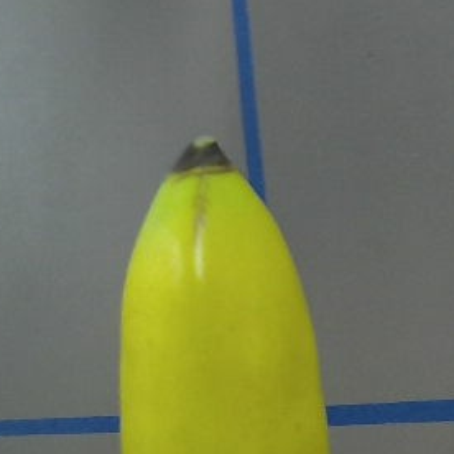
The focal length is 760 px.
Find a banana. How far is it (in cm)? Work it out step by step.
Location: (222, 425)
Edge pixels: (120, 381), (319, 381)
Size in pixels = 319 - 120 = 199 px
Real size: about 3.8 cm
Depth = focal length * real size / size in pixels = 760 * 3.8 / 199 = 14.5 cm
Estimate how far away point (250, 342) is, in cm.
13.6
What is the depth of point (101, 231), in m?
0.489
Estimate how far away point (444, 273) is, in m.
0.365
